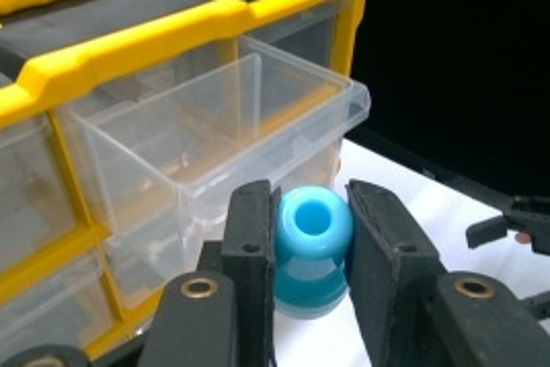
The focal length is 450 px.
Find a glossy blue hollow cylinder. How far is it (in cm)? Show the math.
Location: (315, 218)
Endpoints: (313, 185), (313, 316)
Span in pixels = 316 - 185 = 131 px
Real span ~ 3.0 cm
Distance from the camera = focal length * real span / span in pixels = 450 * 3.0 / 131 = 10.3 cm
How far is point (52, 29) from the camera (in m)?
0.225
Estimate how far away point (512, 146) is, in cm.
106.6
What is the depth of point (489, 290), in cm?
6.9
